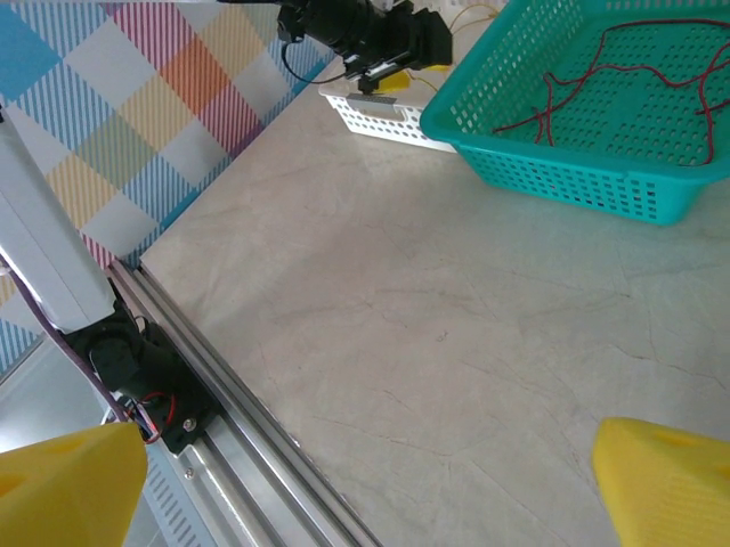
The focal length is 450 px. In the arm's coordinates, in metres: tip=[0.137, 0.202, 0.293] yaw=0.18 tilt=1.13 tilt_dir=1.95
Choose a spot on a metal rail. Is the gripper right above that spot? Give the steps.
Metal rail: at (228, 393)
Where the gripper would land: below the image
Error right in the image ≈ -0.284 m
Error up in the image ≈ 0.160 m
Image right, in the arm's axes = (cos(yaw), sin(yaw)) = (cos(0.18), sin(0.18)) = (0.984, 0.179)
Image up, in the arm's axes = (-sin(yaw), cos(yaw)) = (-0.179, 0.984)
Move = error right · image right + error up · image up = -0.284 · (0.984, 0.179) + 0.160 · (-0.179, 0.984) = (-0.308, 0.107) m
New position = tip + move = (0.137, 0.202) + (-0.308, 0.107) = (-0.171, 0.309) m
Distance to move = √((-0.308)² + 0.107²) = 0.326 m
Lined up (within 0.02 m)? 0.326 ≥ 0.02, so no
